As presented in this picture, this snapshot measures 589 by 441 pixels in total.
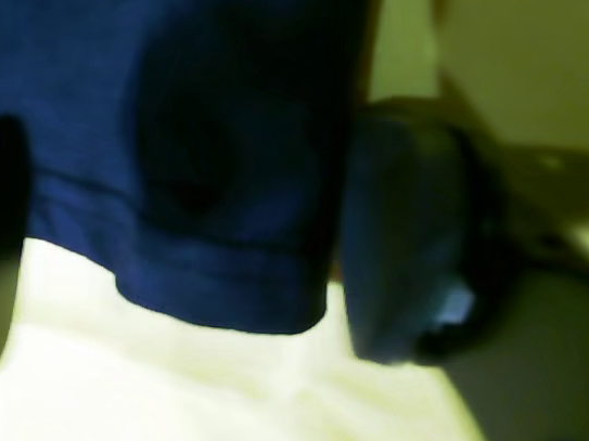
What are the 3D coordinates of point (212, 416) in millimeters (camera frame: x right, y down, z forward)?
(-26, 59, 182)

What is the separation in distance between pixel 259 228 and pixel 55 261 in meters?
0.084

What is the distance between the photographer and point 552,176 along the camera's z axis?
122 mm

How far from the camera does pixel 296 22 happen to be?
0.333ft

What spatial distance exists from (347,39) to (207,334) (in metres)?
0.096

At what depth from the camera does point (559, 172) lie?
12.1 centimetres

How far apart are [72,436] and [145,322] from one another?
7.0cm

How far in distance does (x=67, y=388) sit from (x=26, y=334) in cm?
2.3

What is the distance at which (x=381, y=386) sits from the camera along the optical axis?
15.8cm

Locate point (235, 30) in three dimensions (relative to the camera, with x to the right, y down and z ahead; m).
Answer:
(-0.011, -0.034, 0.103)

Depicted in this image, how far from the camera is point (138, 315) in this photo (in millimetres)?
170

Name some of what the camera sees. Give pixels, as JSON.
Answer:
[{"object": "hem", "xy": [193, 283]}]

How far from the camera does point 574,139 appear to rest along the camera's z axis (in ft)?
0.388

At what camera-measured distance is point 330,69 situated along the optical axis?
104mm

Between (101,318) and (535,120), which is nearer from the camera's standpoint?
(535,120)

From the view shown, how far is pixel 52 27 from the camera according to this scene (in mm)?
113

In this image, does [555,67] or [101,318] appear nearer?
[555,67]
